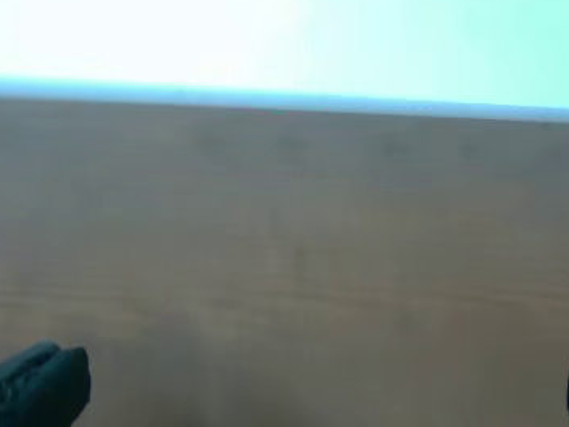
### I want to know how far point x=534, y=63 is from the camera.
619 millimetres.

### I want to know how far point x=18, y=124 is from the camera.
559 millimetres.

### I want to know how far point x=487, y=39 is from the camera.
598 millimetres.

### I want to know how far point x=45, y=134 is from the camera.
544 millimetres.

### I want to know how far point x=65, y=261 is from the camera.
401 millimetres.

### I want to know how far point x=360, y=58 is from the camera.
603 millimetres.

